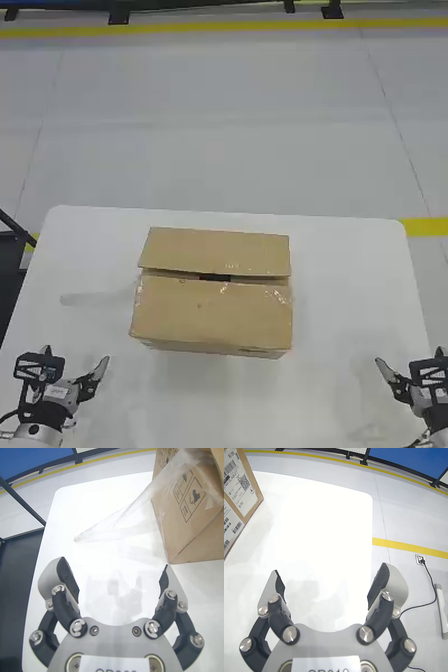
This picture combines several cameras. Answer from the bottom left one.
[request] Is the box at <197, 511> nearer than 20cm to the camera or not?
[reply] Yes
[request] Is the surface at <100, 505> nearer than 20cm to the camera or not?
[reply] No
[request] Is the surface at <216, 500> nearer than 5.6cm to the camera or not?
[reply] No
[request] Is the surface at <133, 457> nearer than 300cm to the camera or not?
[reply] Yes
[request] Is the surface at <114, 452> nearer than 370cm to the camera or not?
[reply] Yes
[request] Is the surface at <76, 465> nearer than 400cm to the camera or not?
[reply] Yes
